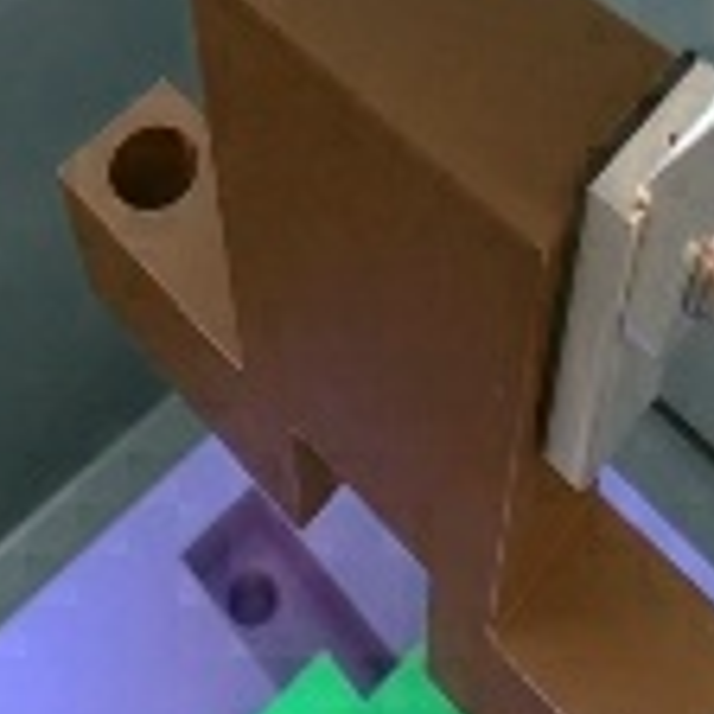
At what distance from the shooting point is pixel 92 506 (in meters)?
0.412

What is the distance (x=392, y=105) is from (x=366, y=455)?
5.9 centimetres

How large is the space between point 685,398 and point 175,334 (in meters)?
0.290

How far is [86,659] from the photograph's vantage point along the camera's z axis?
0.317 metres

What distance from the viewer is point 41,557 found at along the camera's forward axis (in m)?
0.398

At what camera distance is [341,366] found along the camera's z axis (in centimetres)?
15.5

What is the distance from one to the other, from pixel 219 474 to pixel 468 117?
9.96 inches

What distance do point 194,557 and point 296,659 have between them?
4.4cm

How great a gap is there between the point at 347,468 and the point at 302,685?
0.098m

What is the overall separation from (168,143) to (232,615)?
0.170 metres

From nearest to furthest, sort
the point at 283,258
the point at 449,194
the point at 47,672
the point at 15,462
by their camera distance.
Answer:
the point at 449,194
the point at 283,258
the point at 47,672
the point at 15,462

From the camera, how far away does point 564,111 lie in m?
0.115

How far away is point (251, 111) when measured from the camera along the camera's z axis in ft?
0.455

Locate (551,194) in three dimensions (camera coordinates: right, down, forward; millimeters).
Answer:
(21, -13, 109)

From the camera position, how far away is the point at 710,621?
0.163m

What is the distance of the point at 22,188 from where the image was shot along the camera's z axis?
370 mm

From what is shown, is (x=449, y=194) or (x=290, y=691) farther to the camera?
(x=290, y=691)

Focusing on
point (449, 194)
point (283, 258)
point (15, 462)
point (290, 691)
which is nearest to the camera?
point (449, 194)

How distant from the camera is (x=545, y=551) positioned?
0.161 meters

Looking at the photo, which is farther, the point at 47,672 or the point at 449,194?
the point at 47,672

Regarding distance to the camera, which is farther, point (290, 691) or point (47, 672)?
point (47, 672)

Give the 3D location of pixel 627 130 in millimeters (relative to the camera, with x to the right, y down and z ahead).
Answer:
(31, -19, 114)

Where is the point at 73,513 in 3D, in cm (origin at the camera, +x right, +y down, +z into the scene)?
(-11.7, 4.9, 41.0)
